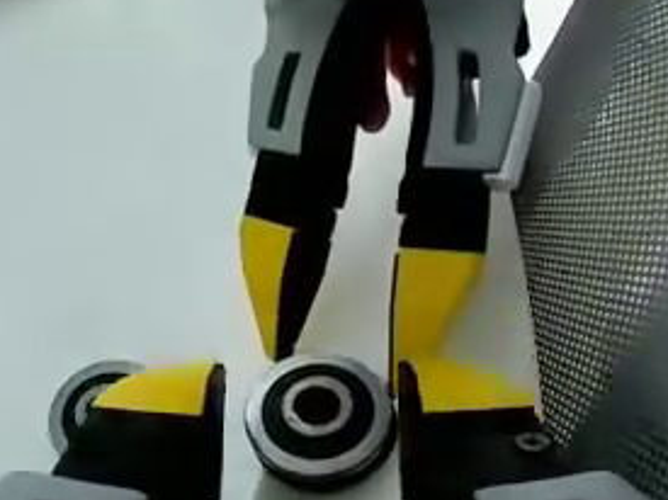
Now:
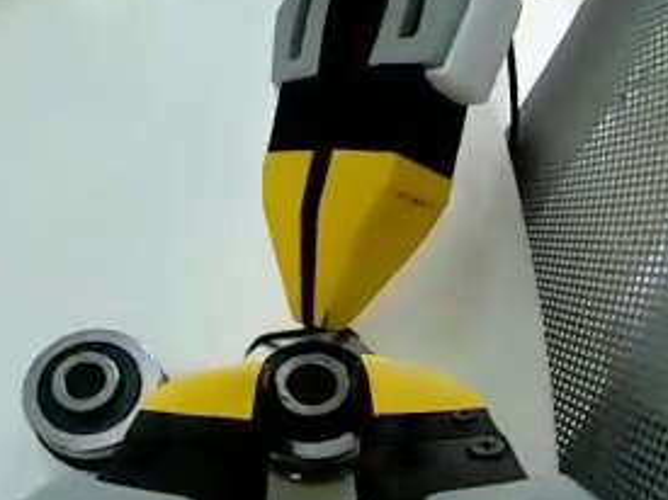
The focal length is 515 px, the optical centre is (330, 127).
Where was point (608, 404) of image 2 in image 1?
[602, 404]
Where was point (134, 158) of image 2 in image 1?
[138, 178]
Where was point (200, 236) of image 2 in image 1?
[206, 255]
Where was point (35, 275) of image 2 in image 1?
[50, 302]
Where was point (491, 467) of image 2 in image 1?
on the gripper
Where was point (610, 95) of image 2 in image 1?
[603, 96]
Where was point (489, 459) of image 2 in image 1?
on the gripper
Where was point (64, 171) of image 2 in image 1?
[71, 194]
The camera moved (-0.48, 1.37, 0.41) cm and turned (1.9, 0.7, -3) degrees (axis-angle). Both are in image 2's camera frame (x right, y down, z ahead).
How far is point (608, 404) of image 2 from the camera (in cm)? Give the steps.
Match in image 1: (602, 404)
Lens distortion: too large to triangulate
Depth ≈ 14.0 cm
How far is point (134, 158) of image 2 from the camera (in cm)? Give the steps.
Match in image 1: (138, 178)
Lens distortion: too large to triangulate
Depth ≈ 24.5 cm
